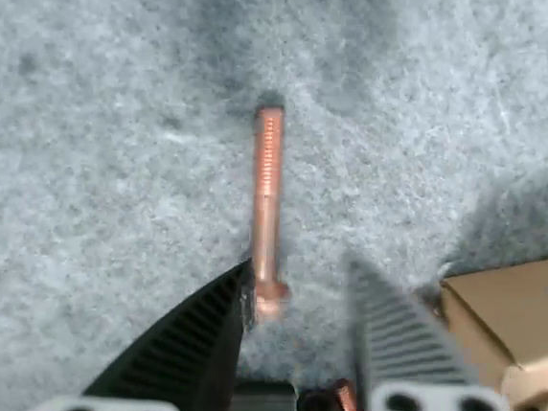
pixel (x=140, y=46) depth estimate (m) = 0.136
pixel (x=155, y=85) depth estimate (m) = 0.141
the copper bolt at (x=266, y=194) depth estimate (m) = 0.154
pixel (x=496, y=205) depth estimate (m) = 0.174
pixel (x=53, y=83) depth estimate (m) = 0.137
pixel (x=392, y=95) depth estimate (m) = 0.152
